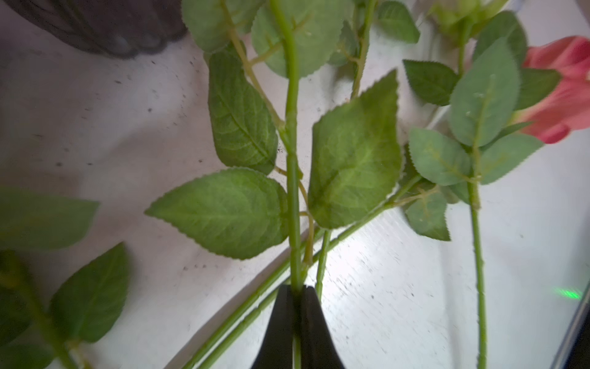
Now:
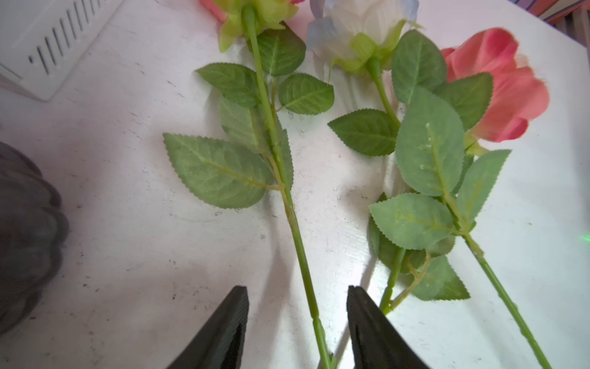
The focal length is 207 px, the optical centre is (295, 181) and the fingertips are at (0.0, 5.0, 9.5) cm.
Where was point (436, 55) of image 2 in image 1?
[523, 41]
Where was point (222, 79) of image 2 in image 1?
out of view
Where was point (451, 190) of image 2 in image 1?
[481, 145]
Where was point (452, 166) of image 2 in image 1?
[491, 126]
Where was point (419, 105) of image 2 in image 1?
[493, 55]
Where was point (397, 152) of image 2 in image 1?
[454, 93]
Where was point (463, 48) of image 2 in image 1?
[549, 47]
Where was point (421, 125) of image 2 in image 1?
[486, 74]
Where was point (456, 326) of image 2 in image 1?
[426, 263]
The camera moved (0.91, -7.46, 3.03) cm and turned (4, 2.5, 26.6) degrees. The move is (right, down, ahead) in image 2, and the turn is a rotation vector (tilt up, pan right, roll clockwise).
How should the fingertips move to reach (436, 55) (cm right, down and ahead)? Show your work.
Same point in image 1: (523, 41)
Lens distortion: small
Corrected for the turn = (523, 41) rotated by (-4, -2.5, -26.6) degrees = (418, -10)
Parallax in y = -10 - 55 = -65 px
Pixels from centre = -10 - 181 = -191 px
Depth = (focal length * move down - pixels from centre * move ahead) / parallax = (207 * (-7.46) - (-191) * 3.03) / (-65) = (-1544.22 - (-578.73)) / (-65) = -965.49 / (-65) = 14.9 cm
Right of the camera ~ 10.2 cm
Down from the camera ~ -8.6 cm
From the fingertips = (right, down, depth) - fingertips = (10.2, -8.6, 14.9) - (0.0, 5.0, 9.5) = (10.2, -13.6, 5.4) cm
Would closing now pinch that exact spot? no
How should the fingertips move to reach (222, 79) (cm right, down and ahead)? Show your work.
Same point in image 1: out of view, so can't triangulate
Depth ~ 13.9 cm
Right of the camera ~ -4.9 cm
Down from the camera ~ -6.4 cm
From the fingertips = (right, down, depth) - fingertips = (-4.9, -6.4, 13.9) - (0.0, 5.0, 9.5) = (-4.9, -11.4, 4.4) cm
Would closing now pinch that exact spot? no
